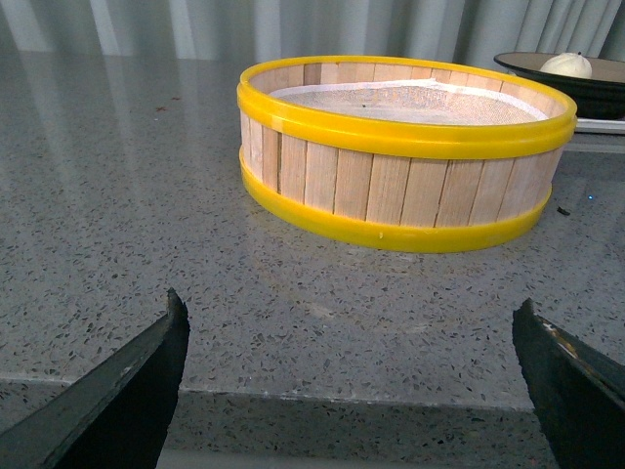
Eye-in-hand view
Moving straight along its axis, the tool tip reaches the level of the yellow-rimmed wooden steamer basket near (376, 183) after 0.105 metres.
Relative to the end effector, the yellow-rimmed wooden steamer basket falls on the right.
